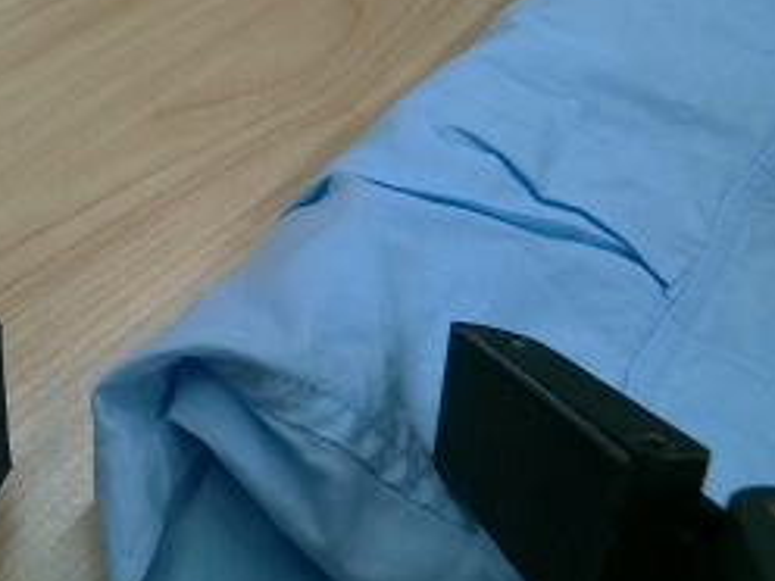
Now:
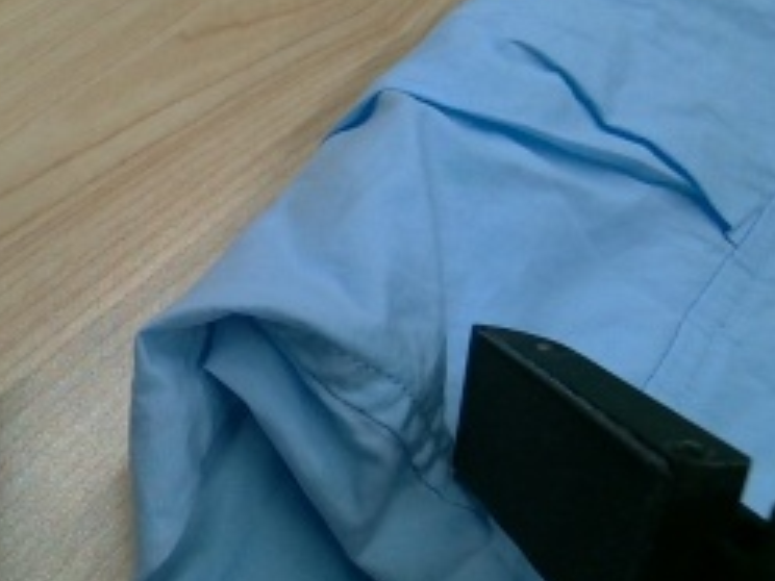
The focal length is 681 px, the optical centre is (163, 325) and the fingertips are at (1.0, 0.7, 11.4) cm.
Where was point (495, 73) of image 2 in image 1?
[436, 155]
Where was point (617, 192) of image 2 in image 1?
[556, 255]
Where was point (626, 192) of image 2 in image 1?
[565, 254]
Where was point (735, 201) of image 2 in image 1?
[668, 263]
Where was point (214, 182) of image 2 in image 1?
[182, 250]
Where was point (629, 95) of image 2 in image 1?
[560, 171]
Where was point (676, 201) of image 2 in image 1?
[614, 261]
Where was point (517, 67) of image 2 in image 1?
[457, 149]
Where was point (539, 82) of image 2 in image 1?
[477, 162]
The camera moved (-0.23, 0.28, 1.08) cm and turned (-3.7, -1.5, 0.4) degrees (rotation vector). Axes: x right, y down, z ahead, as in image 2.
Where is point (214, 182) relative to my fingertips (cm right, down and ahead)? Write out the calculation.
Same point in image 1: (182, 250)
Lens distortion: small
Without the rotation = (182, 250) rotated by (3.7, 1.5, -0.4) degrees = (199, 205)
Disparity in y = 205 - 182 = 23 px
Pixels from centre = 205 - 325 = -120 px
Depth = (focal length * move down - pixels from centre * move ahead) / disparity = (681 * 0.28 - (-120) * 1.08) / 23 = (190.68 - (-129.6)) / 23 = 320.28 / 23 = 13.9 cm
Right of the camera = (x - centre x) * depth / focal length = (214 - 163) * 13.9 / 681 = 1.0 cm
Down from the camera = (y - centre y) * depth / focal length = (182 - 325) * 13.9 / 681 = -2.9 cm
From the fingertips = (right, down, depth) - fingertips = (1.0, -2.9, 13.9) - (1.0, 0.7, 11.4) = (0.0, -3.6, 2.5) cm
Between the fingers? no
